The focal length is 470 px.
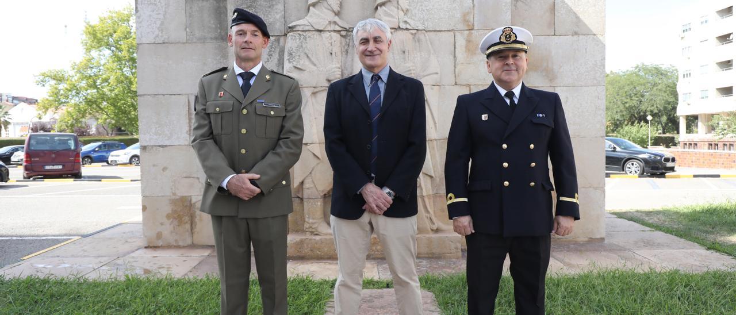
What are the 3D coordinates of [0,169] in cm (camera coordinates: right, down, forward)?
(-1102, 35, 1419)

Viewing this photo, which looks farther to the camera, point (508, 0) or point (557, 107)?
point (508, 0)

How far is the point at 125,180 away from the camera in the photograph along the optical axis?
1564 centimetres

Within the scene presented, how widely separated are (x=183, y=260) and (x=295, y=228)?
3.97 ft

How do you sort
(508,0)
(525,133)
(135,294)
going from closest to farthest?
(525,133) → (135,294) → (508,0)

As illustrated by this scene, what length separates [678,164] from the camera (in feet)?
74.9

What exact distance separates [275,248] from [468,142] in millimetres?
1309

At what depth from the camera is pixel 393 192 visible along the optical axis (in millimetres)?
2680

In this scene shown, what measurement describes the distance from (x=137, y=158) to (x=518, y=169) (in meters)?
25.2

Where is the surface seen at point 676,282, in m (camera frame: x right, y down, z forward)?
(2.42, 0.98, 3.71)

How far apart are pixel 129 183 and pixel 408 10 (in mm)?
13167

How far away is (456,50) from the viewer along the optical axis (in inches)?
206

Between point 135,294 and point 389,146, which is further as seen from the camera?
point 135,294

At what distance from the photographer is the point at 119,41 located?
1303 inches

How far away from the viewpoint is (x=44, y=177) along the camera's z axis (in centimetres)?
1675

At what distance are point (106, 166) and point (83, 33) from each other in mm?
15267

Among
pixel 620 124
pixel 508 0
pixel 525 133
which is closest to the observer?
pixel 525 133

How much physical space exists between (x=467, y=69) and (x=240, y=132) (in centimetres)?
320

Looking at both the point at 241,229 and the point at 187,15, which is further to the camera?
the point at 187,15

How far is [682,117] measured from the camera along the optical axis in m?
44.4

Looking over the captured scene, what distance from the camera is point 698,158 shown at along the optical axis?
21.3m

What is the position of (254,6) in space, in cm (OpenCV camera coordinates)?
(-124, -165, 516)

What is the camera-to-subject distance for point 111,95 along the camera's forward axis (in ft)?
109
